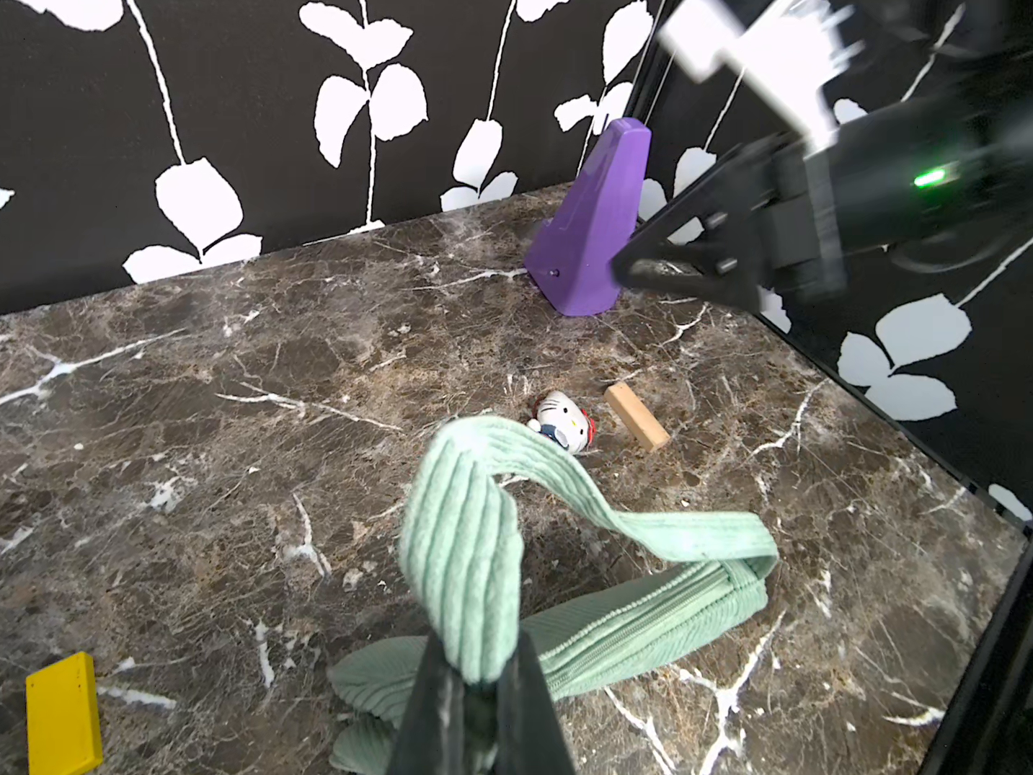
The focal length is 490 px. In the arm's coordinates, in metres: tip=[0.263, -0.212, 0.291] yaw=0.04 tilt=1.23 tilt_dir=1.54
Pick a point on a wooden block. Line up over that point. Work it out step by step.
Wooden block: pixel (621, 398)
Going straight down, the gripper lands at: (483, 652)
Error right in the image ≈ 0.197 m
Error up in the image ≈ 0.308 m
Image right, in the arm's axes = (cos(yaw), sin(yaw)) = (cos(0.04), sin(0.04)) = (0.999, 0.040)
Image up, in the arm's axes = (-sin(yaw), cos(yaw)) = (-0.040, 0.999)
Move = error right * image right + error up * image up = 0.197 * (0.999, 0.040) + 0.308 * (-0.040, 0.999) = (0.184, 0.316) m
New position = tip + move = (0.263, -0.212) + (0.184, 0.316) = (0.447, 0.104) m
Distance to move = sqrt(0.184^2 + 0.316^2) = 0.366 m
Lined up already (within 0.02 m)? 0.366 >= 0.02, so no
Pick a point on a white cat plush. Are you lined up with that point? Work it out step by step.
White cat plush: pixel (564, 422)
Going straight down, the gripper lands at: (483, 652)
Error right in the image ≈ 0.119 m
Error up in the image ≈ 0.248 m
Image right, in the arm's axes = (cos(yaw), sin(yaw)) = (cos(0.04), sin(0.04)) = (0.999, 0.040)
Image up, in the arm's axes = (-sin(yaw), cos(yaw)) = (-0.040, 0.999)
Move = error right * image right + error up * image up = 0.119 * (0.999, 0.040) + 0.248 * (-0.040, 0.999) = (0.109, 0.253) m
New position = tip + move = (0.263, -0.212) + (0.109, 0.253) = (0.372, 0.041) m
Distance to move = sqrt(0.109^2 + 0.253^2) = 0.275 m
Lined up (within 0.02 m)? 0.275 >= 0.02, so no
